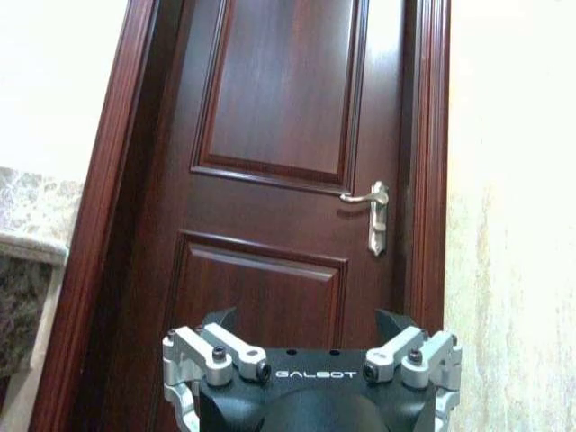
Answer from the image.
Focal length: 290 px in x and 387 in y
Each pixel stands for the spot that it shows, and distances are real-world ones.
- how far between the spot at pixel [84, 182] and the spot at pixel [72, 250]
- Around 121 millimeters.
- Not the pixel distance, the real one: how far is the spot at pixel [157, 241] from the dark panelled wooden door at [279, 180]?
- Approximately 342 millimeters.
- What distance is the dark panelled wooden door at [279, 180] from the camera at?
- Around 779 millimeters.
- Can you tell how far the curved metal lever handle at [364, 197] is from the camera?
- 756 millimeters.
